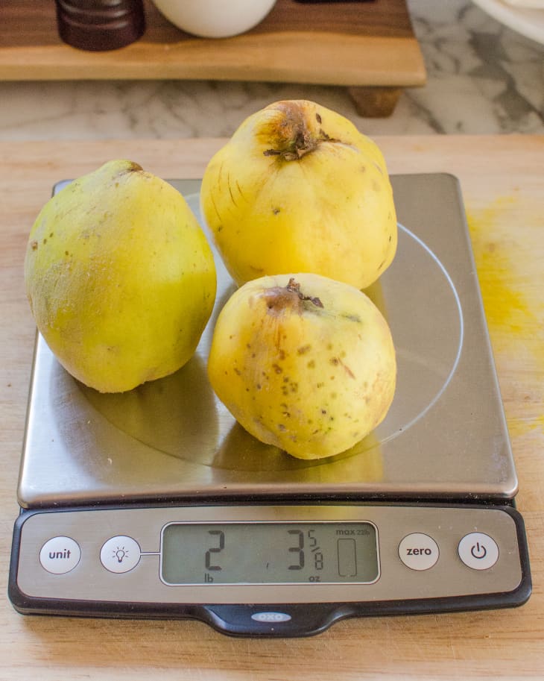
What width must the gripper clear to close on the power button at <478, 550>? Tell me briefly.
1.7 centimeters, roughly.
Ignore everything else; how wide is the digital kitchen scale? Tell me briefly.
Probably around 21.6 centimeters.
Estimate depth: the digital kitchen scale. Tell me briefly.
50.2 centimeters.
